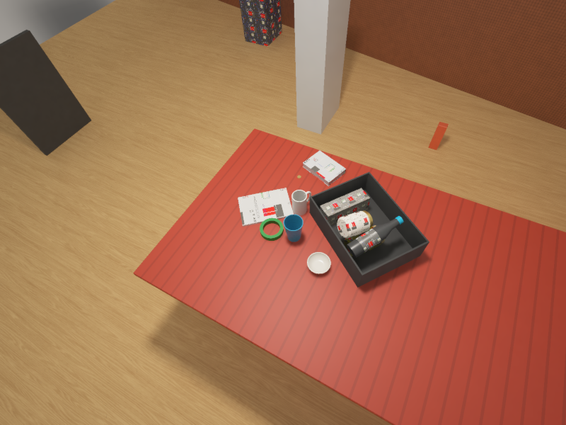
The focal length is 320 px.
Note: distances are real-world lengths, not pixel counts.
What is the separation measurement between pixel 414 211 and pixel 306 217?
483mm

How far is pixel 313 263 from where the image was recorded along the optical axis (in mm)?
1302

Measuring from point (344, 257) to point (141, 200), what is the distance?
1.88 m

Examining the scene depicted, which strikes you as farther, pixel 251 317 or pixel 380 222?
pixel 380 222

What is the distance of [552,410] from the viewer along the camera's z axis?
982 mm

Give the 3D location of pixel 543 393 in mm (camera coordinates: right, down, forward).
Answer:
(831, 576, 1008)

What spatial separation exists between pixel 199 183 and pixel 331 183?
139.7 centimetres

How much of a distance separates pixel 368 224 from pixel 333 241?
0.16m

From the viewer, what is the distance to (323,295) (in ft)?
4.02

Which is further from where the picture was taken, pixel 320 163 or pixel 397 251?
pixel 320 163

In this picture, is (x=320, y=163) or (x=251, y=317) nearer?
(x=251, y=317)

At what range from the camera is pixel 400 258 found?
3.918 ft

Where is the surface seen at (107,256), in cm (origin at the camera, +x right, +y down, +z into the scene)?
(-124.9, 31.4, 224.7)

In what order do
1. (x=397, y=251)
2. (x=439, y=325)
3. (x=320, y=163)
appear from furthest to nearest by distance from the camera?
(x=320, y=163) > (x=397, y=251) > (x=439, y=325)

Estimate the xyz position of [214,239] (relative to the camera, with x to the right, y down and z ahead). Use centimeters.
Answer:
(-30.4, 12.0, 139.6)

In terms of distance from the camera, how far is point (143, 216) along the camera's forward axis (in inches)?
95.61

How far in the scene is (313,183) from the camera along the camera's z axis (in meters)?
1.54

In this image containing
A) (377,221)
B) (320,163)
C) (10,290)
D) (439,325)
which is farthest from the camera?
(10,290)

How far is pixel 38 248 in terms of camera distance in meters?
2.32

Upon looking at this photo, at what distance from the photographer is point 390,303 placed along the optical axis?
47.06 inches

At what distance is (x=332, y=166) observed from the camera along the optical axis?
5.115 ft

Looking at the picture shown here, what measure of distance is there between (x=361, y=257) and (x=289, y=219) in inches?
13.22

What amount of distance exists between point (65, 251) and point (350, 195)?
2110 millimetres
